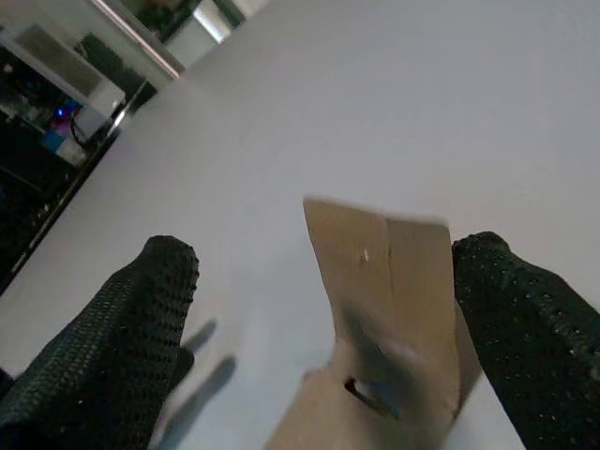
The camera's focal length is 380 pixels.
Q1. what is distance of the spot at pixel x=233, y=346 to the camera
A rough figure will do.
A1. Approx. 22 cm

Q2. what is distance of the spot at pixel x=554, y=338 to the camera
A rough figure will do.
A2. Approx. 6 cm

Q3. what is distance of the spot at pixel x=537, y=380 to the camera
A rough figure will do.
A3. Approx. 7 cm

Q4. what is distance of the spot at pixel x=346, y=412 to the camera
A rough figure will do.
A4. Approx. 14 cm

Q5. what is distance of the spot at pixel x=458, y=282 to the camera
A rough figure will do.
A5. Approx. 9 cm

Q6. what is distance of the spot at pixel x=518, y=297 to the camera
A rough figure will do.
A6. Approx. 7 cm

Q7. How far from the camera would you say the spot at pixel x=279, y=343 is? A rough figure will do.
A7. Approx. 19 cm

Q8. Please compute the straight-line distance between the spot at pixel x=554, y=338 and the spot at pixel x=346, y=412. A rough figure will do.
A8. Approx. 9 cm

